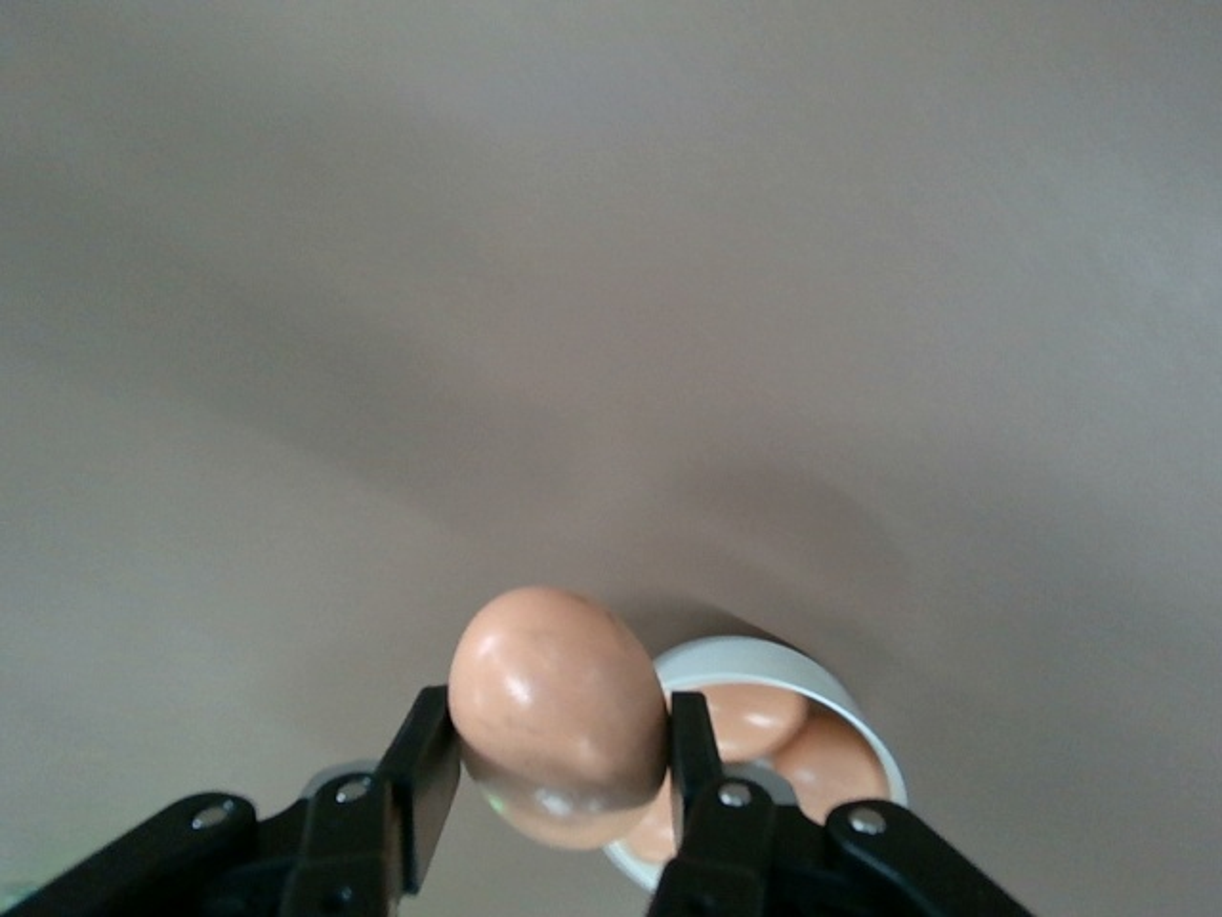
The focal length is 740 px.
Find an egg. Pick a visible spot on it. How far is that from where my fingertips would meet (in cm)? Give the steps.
Where the fingertips would meet: pixel (566, 730), depth ≈ 16.4 cm
Egg: pixel (558, 705), depth ≈ 14.3 cm
Forward = object depth - fingertip depth = 14.3 - 16.4 = -2.1 cm
Right of the fingertips ≈ 0.0 cm
Down from the fingertips ≈ -1.2 cm
Straight-line distance = √(forward² + right² + down²) = √((-2.1)² + 0.0² + (-1.2)²) = 2.4 cm
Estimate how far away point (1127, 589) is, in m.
0.28
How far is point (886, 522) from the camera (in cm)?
28.2
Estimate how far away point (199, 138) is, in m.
0.27
